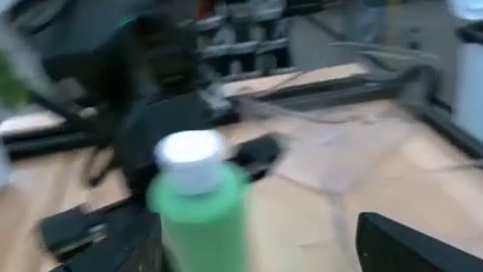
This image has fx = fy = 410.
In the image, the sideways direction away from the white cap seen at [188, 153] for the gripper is right.
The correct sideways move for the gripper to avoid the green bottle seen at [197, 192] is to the right.
